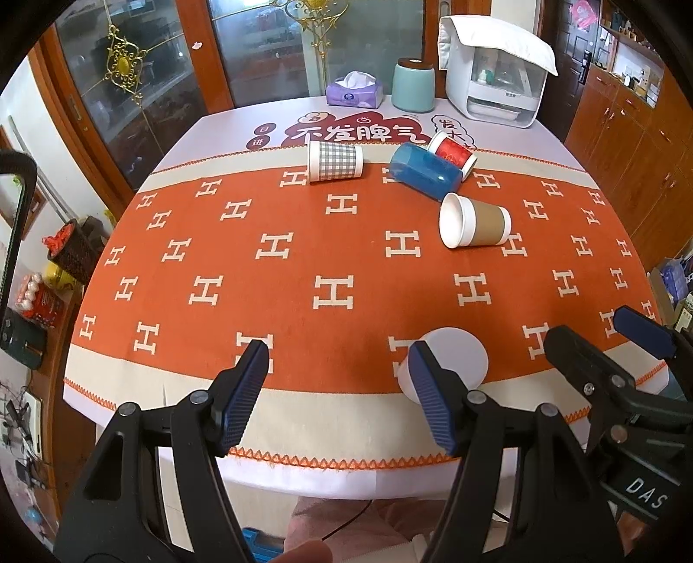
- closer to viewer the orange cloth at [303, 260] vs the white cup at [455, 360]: the white cup
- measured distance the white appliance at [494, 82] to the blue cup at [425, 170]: 428 millimeters
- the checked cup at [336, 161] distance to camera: 391 millimeters
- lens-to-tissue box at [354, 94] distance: 575 millimeters
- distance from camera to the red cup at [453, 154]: 386 millimeters
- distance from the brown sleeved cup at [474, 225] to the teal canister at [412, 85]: 463 millimeters
